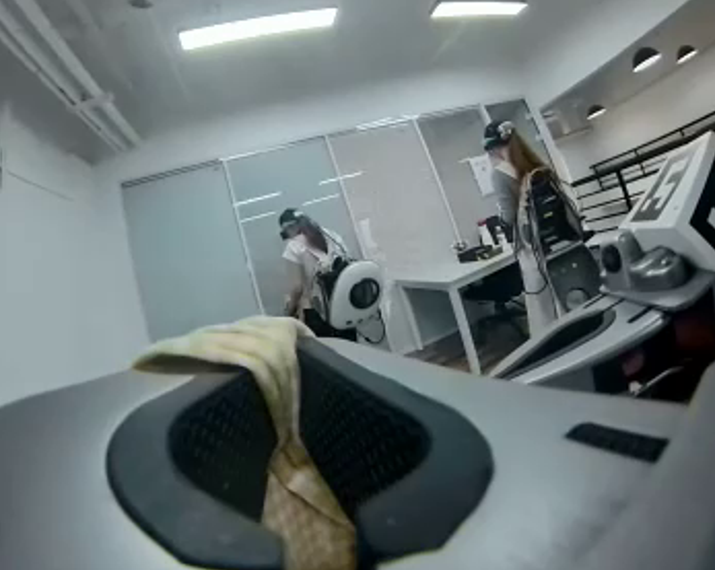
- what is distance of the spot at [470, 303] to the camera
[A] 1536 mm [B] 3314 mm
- [B]
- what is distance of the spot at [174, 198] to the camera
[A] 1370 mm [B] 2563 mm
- [B]
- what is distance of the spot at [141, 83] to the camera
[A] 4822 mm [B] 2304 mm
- [B]
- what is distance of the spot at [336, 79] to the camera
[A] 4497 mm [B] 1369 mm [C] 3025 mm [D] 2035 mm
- [C]
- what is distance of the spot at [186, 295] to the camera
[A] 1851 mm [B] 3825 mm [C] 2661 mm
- [C]
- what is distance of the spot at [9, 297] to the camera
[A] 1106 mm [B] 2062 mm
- [A]
